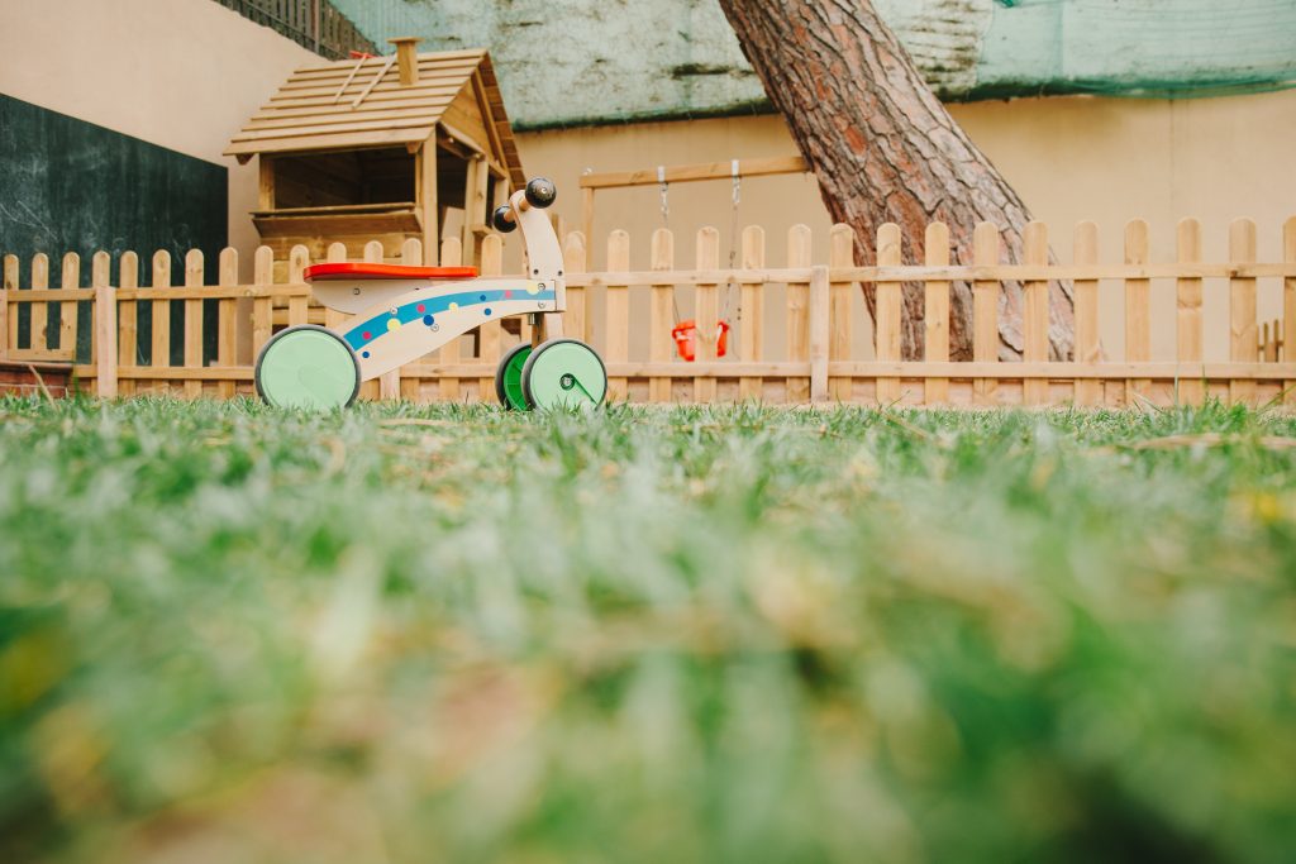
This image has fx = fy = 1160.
How about the fence picket at pixel x=1242, y=309, does it exceed 0.04 m across? Return a boolean.
True

Tell me the actual length of the fence picket at pixel x=1242, y=309. Measure in metres. Digits only.
0.66

